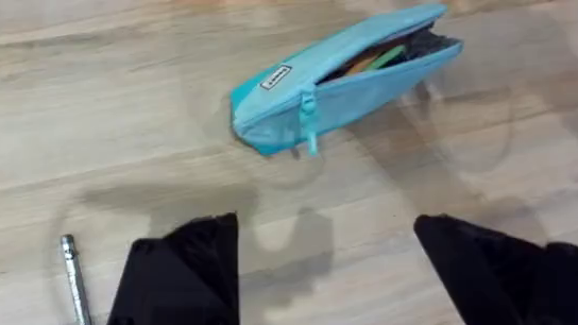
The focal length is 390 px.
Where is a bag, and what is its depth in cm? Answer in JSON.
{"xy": [339, 86], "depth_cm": 33.3}
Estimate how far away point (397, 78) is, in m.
0.350
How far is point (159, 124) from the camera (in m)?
0.394
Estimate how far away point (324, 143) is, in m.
0.423
